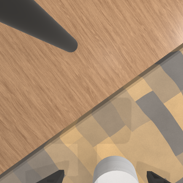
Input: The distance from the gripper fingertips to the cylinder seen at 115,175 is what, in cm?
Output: 1.8 cm
